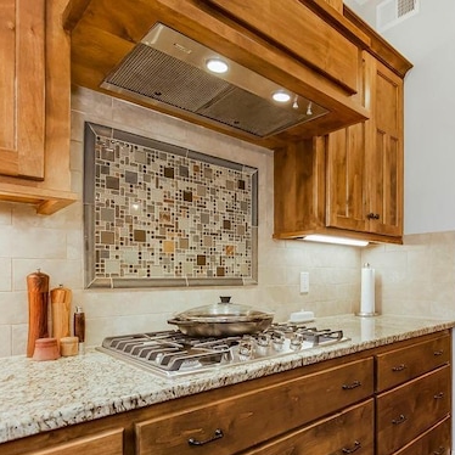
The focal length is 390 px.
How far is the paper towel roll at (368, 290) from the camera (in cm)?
248.9
